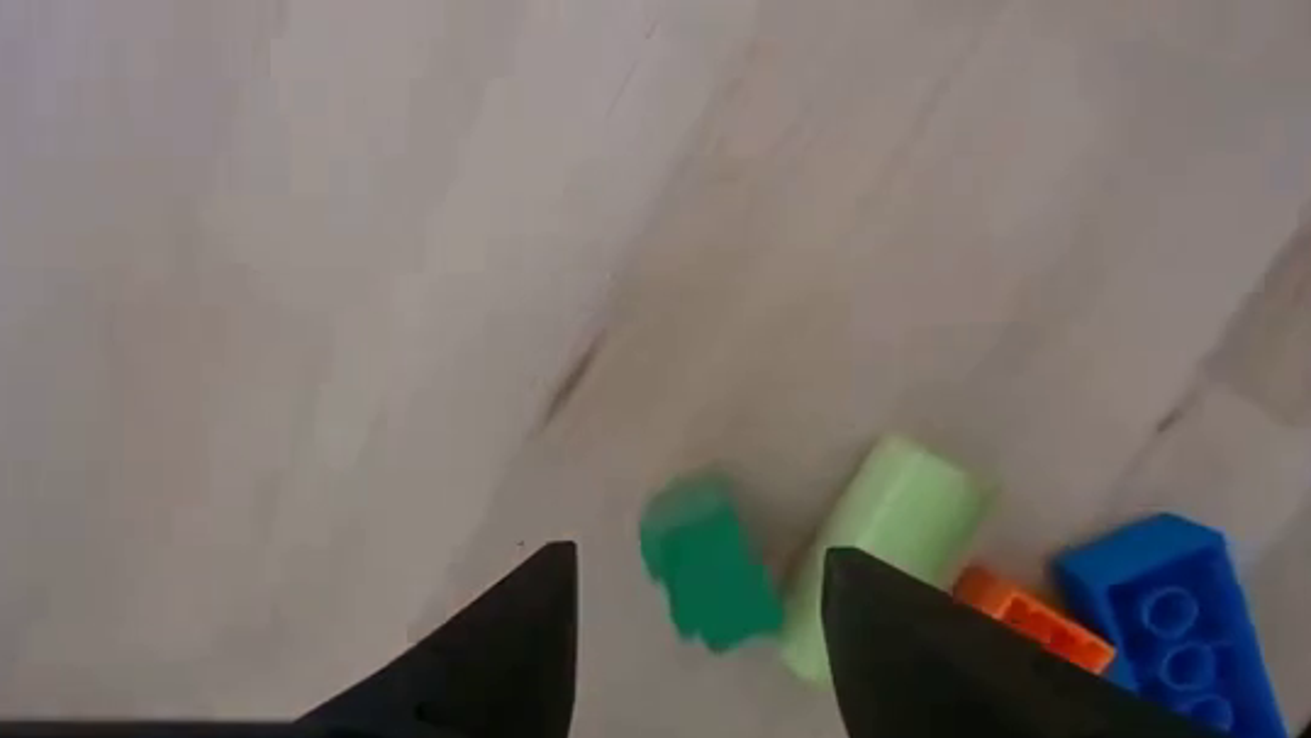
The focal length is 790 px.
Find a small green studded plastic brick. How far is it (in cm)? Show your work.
Pixel: (703, 558)
Edge pixels: (663, 586), (751, 544)
Apparent span = √((751 - 663)² + (586 - 544)²) = 98 px
Actual span ≈ 2.2 cm
Depth = focal length · actual span / apparent span = 790 · 2.2 / 98 = 17.7 cm
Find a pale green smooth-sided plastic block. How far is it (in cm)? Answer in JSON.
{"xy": [912, 507], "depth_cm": 18.8}
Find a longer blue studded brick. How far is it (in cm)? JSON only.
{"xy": [1151, 588], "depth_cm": 19.0}
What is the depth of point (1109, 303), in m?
0.20
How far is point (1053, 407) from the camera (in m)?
0.20
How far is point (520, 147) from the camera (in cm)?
18.7
